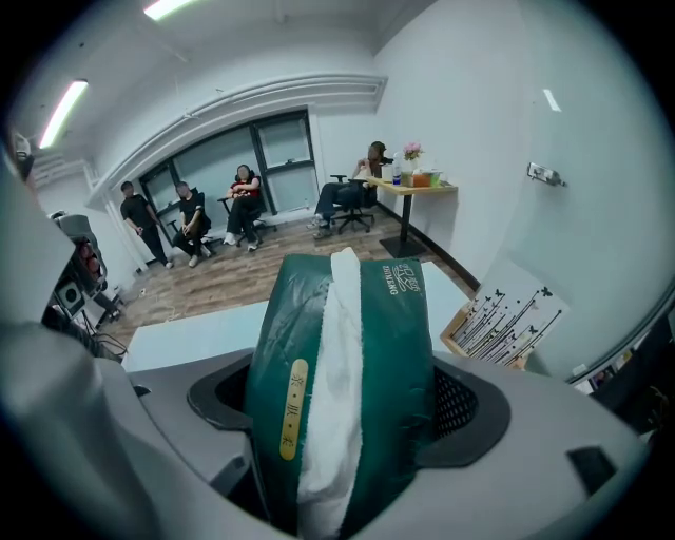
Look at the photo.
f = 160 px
Camera distance of point (429, 257)?
[A] 2.32 meters [B] 1.56 meters [C] 3.43 meters
[B] 1.56 meters
How far into the scene is point (219, 152), counting from the camera?
[A] 1.32 meters [B] 1.86 meters
[B] 1.86 meters
Depth reading at point (257, 223)?
[A] 1.46 meters [B] 2.52 meters [C] 4.35 meters
[B] 2.52 meters
Work out which of point (277, 189) and point (386, 251) is closer to the camera.
[A] point (277, 189) [B] point (386, 251)
[B] point (386, 251)
How far back from the lens is point (307, 178)?
[A] 2.58 meters [B] 1.29 meters [C] 0.65 meters
[A] 2.58 meters
